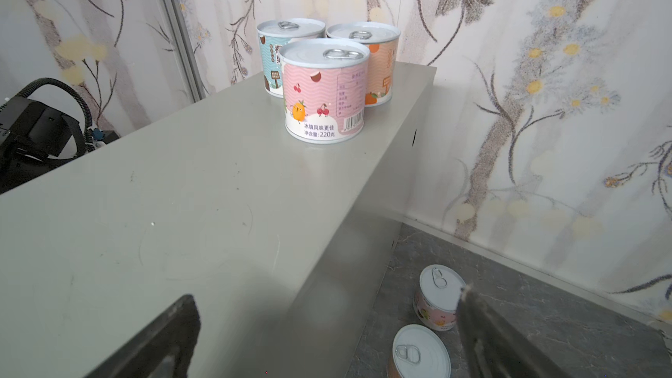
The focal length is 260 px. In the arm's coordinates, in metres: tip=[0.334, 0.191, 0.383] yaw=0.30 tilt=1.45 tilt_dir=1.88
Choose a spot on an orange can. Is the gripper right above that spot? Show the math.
Orange can: pixel (375, 35)
Where the gripper would land: (325, 344)
Error right in the picture ~ 0.050 m
Error up in the picture ~ 0.224 m
Picture right, in the arm's axes = (cos(yaw), sin(yaw)) = (cos(0.30), sin(0.30)) = (0.955, 0.296)
Picture up, in the arm's axes = (-sin(yaw), cos(yaw)) = (-0.296, 0.955)
Move = error right * picture right + error up * picture up = 0.050 * (0.955, 0.296) + 0.224 * (-0.296, 0.955) = (-0.019, 0.229) m
New position = tip + move = (0.334, 0.191) + (-0.019, 0.229) = (0.315, 0.420) m
Distance to move = sqrt((-0.019)**2 + 0.229**2) = 0.230 m
Lined up (within 0.02 m)? 0.230 >= 0.02, so no
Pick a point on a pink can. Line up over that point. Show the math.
Pink can: pixel (442, 284)
Where the gripper would land: (325, 344)
Error right in the picture ~ 0.188 m
Error up in the picture ~ 0.201 m
Picture right, in the arm's axes = (cos(yaw), sin(yaw)) = (cos(0.30), sin(0.30)) = (0.955, 0.296)
Picture up, in the arm's axes = (-sin(yaw), cos(yaw)) = (-0.296, 0.955)
Move = error right * picture right + error up * picture up = 0.188 * (0.955, 0.296) + 0.201 * (-0.296, 0.955) = (0.120, 0.248) m
New position = tip + move = (0.334, 0.191) + (0.120, 0.248) = (0.454, 0.439) m
Distance to move = sqrt(0.120**2 + 0.248**2) = 0.276 m
Lined up already (within 0.02 m)? 0.276 >= 0.02, so no
